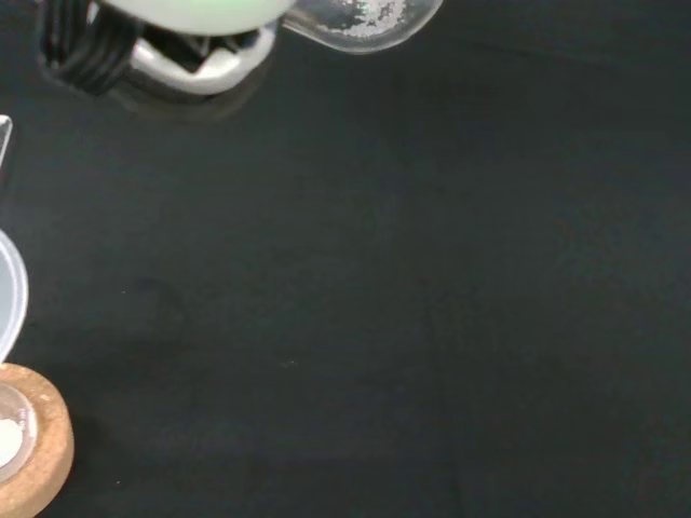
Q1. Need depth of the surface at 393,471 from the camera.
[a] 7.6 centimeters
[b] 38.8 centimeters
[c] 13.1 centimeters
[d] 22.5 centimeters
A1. [b] 38.8 centimeters

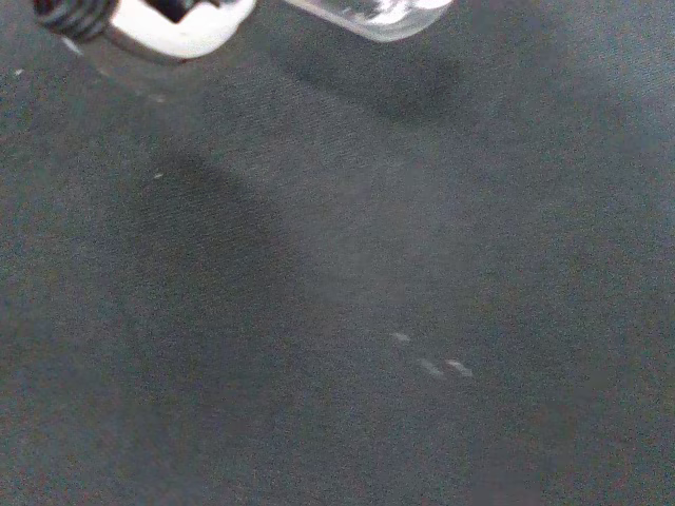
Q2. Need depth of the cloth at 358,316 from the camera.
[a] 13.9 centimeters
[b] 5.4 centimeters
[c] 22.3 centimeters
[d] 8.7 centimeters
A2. [a] 13.9 centimeters

